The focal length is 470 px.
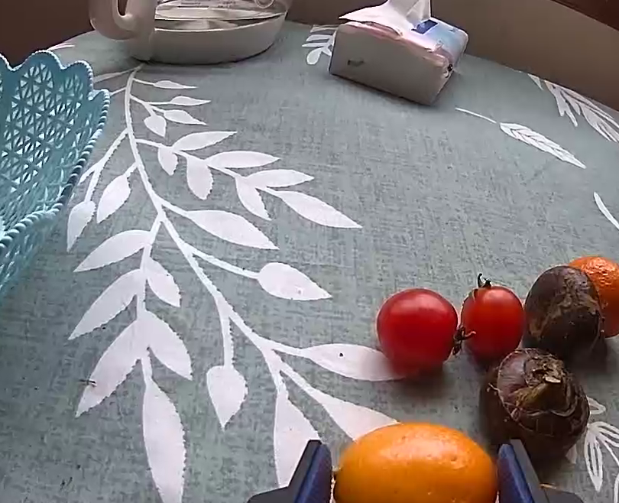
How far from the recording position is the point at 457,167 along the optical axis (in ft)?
0.917

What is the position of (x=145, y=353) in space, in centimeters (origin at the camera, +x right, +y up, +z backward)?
(-5.9, -3.3, -15.7)

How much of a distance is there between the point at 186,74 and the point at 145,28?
0.208ft

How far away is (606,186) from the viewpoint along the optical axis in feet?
1.010

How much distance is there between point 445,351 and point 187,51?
0.331m

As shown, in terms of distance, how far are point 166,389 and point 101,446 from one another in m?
0.030

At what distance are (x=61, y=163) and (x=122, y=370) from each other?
0.338ft

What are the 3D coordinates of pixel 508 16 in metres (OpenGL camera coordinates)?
(0.241, 0.326, -0.533)

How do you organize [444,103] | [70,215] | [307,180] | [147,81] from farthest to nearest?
1. [444,103]
2. [147,81]
3. [307,180]
4. [70,215]

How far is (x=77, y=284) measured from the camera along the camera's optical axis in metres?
0.176

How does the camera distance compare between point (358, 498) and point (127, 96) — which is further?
point (127, 96)

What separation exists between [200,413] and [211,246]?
0.261ft

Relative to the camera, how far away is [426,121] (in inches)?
12.69

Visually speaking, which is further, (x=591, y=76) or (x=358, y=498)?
(x=591, y=76)

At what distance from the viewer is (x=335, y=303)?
185 mm

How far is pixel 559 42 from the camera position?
0.542 metres

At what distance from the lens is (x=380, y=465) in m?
0.106

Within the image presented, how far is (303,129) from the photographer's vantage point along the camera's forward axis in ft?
0.929

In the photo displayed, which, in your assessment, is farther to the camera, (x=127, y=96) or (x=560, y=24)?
(x=560, y=24)

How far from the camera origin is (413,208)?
241 mm

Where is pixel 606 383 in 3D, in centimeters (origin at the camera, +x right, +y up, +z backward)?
(12.9, -5.5, -17.0)

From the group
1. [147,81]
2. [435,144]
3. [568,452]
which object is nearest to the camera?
[568,452]

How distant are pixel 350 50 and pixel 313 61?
0.047 metres
